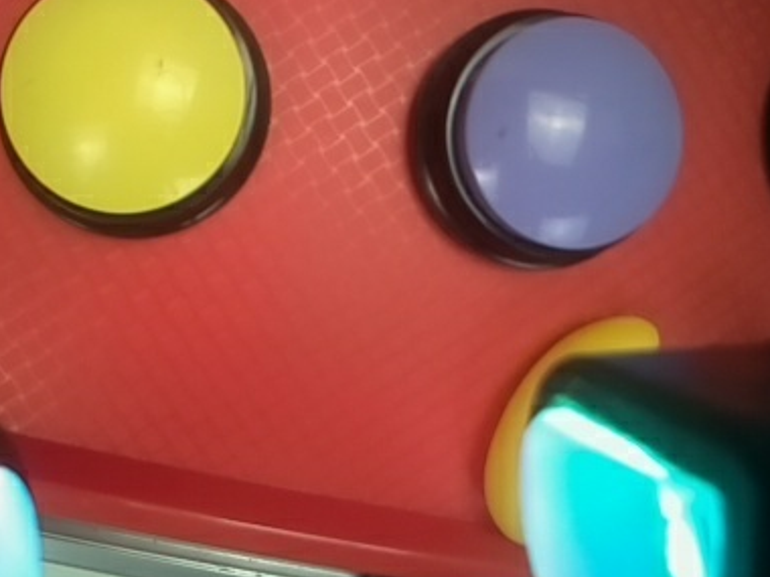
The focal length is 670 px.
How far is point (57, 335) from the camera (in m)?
0.220
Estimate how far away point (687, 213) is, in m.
0.239
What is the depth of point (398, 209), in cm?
22.9
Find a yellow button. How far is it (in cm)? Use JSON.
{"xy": [132, 73], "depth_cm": 18.5}
